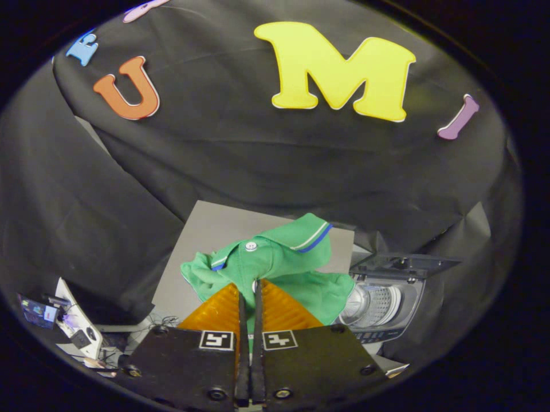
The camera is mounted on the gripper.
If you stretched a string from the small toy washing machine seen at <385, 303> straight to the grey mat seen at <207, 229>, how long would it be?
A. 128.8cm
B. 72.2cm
B. 72.2cm
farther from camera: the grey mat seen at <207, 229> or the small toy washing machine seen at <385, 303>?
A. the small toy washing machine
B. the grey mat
A. the small toy washing machine
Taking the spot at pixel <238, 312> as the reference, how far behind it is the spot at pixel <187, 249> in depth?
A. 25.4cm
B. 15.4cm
A. 25.4cm
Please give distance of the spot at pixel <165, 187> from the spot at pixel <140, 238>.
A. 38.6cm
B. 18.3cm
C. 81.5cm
A. 38.6cm
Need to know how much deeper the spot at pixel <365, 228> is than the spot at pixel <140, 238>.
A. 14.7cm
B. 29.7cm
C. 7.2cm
B. 29.7cm
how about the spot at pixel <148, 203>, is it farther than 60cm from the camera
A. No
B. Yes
B. Yes
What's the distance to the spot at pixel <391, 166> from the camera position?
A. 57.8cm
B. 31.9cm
A. 57.8cm
